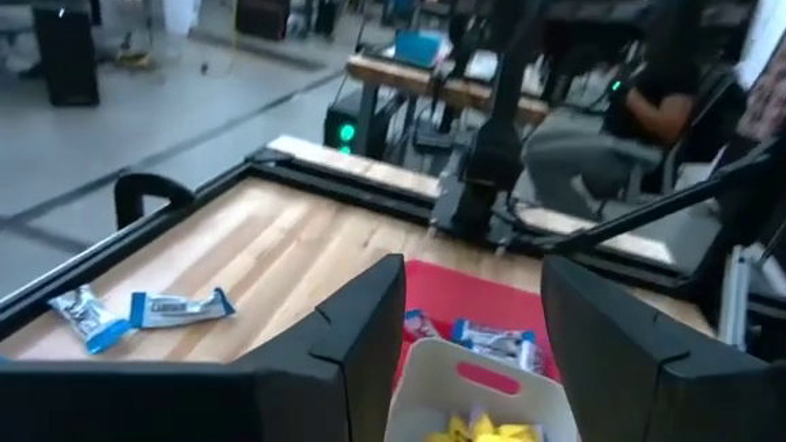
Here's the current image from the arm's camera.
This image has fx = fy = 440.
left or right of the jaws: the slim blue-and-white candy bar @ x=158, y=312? Left, as far as I can tell.
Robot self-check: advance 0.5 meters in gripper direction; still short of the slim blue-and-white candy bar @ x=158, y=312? nope
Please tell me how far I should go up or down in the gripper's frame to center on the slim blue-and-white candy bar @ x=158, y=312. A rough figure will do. 0.19 meters down in the tool frame.
